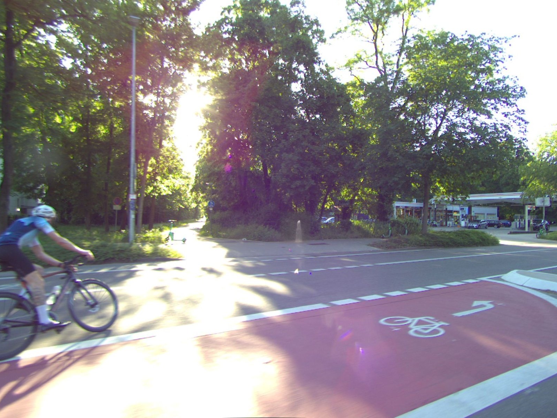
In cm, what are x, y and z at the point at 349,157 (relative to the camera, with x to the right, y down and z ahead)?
(529, -366, 2583)

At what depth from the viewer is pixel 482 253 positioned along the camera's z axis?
561 inches

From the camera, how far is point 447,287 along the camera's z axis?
696 centimetres

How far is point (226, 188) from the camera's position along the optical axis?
129 ft

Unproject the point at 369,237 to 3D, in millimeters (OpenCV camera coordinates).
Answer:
(5972, 1780, 22653)

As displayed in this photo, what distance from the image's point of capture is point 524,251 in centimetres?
1511

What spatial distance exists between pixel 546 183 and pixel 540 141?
12.6 ft

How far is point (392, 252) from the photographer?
14.6m

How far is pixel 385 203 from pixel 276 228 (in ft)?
32.1

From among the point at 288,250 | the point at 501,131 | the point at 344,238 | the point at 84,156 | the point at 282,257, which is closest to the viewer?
the point at 282,257

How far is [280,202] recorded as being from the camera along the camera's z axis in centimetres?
2695

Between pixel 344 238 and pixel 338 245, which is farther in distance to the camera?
pixel 344 238

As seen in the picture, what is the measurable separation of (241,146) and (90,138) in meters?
12.2

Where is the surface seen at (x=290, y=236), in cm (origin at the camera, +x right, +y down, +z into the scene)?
(75, 163, 2123)

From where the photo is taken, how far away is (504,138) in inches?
631

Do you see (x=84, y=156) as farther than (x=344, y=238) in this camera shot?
Yes

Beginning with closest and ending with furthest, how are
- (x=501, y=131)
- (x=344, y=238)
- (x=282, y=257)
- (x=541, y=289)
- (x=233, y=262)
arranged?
(x=541, y=289)
(x=233, y=262)
(x=282, y=257)
(x=501, y=131)
(x=344, y=238)

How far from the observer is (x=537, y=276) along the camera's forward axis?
754 centimetres

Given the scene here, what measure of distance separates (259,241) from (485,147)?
1196 cm

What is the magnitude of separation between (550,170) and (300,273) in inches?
1196

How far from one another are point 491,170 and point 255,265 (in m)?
14.9

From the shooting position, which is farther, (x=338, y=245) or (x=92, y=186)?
(x=92, y=186)

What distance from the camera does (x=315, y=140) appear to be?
22.0 m
